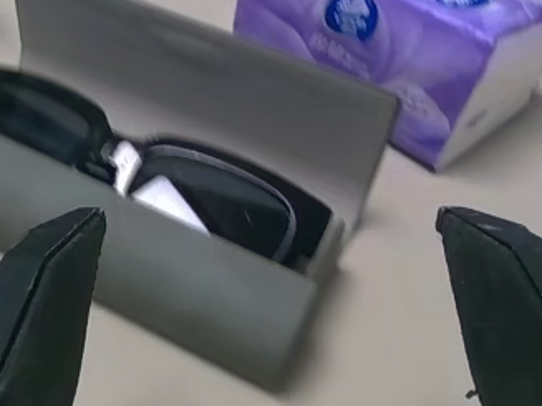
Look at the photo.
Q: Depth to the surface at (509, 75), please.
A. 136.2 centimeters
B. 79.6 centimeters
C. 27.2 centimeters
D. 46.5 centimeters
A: C
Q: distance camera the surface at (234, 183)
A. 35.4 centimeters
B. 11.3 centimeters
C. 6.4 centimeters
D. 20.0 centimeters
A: D
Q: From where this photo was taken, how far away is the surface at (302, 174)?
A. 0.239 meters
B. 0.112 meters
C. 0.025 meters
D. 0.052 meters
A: A
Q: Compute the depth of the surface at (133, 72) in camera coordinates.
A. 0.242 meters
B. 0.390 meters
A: A
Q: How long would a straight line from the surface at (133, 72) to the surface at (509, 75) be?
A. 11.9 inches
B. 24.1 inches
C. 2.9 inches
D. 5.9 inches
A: D
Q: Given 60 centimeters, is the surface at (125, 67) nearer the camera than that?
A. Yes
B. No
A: A
